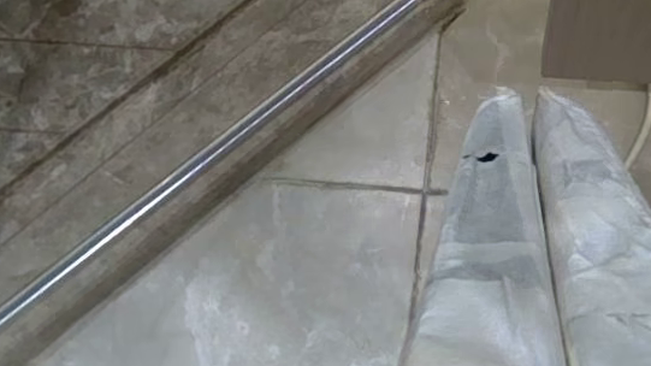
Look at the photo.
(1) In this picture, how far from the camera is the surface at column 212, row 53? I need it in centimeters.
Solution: About 68.2 centimeters.
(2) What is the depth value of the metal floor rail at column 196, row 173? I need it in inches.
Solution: About 25.0 inches.
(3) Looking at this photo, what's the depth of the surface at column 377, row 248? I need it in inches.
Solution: About 24.9 inches.
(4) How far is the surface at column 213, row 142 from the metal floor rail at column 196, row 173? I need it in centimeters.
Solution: About 2.8 centimeters.
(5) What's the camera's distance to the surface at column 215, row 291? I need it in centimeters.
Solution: About 65.1 centimeters.
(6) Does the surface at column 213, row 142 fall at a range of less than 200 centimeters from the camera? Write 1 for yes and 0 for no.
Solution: 1
